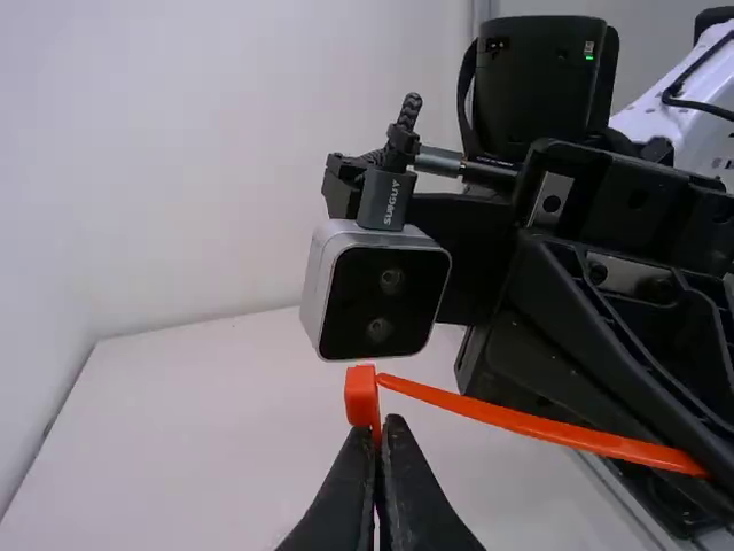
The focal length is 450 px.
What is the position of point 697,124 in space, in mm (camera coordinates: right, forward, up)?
(206, 284, 100)

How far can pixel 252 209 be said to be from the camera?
2.780 ft

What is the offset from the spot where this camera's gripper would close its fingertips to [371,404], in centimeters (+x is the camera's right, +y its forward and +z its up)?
(-0.2, -0.8, 1.0)

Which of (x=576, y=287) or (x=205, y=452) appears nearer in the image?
(x=576, y=287)

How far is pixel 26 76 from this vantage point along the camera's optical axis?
0.671 m

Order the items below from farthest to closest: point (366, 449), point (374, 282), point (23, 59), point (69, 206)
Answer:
1. point (69, 206)
2. point (23, 59)
3. point (374, 282)
4. point (366, 449)

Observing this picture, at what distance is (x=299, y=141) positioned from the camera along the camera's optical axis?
2.684 ft

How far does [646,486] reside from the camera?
0.459m

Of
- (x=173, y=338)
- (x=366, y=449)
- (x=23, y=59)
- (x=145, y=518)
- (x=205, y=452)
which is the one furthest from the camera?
(x=173, y=338)

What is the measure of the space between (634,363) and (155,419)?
699 mm

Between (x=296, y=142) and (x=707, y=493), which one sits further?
(x=296, y=142)

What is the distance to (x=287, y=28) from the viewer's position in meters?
0.736

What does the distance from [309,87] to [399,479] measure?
2.673 feet

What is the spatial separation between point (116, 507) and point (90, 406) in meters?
0.229

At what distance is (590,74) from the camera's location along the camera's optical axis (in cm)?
20.2

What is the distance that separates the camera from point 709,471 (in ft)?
0.287

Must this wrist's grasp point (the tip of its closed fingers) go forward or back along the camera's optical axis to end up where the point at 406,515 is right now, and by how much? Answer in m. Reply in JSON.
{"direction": "back", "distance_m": 0.037}

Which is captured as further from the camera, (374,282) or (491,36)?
(491,36)

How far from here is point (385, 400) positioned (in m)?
0.666

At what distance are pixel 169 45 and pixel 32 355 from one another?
52.3cm

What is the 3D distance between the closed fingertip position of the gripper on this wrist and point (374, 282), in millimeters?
55

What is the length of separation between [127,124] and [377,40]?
0.446 m

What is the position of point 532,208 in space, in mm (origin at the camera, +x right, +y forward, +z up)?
(53, 152, 24)

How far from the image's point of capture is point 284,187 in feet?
2.775

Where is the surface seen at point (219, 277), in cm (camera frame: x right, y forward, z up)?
(-31.2, 88.7, 0.5)

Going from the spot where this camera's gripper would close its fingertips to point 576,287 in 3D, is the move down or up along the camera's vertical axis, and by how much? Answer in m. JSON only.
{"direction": "up", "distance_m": 0.032}

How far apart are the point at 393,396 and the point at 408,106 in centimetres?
58.6
